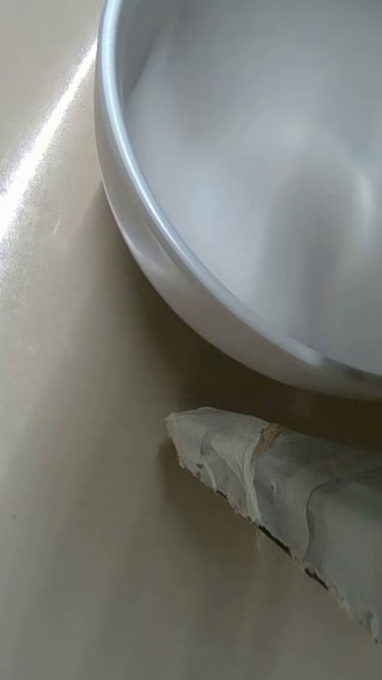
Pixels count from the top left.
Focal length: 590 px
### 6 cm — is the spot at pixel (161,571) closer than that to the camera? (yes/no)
No

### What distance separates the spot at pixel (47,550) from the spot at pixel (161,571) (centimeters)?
Roughly 2.4 cm

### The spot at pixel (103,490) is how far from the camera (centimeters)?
Roughly 13.0 cm

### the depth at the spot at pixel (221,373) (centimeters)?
Roughly 14.5 cm

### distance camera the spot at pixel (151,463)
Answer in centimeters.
Roughly 13.5 cm

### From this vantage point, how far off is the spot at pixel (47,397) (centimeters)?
Roughly 12.9 cm

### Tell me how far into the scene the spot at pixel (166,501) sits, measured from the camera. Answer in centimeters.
Roughly 13.4 cm

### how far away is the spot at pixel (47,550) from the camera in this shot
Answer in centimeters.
Roughly 12.4 cm

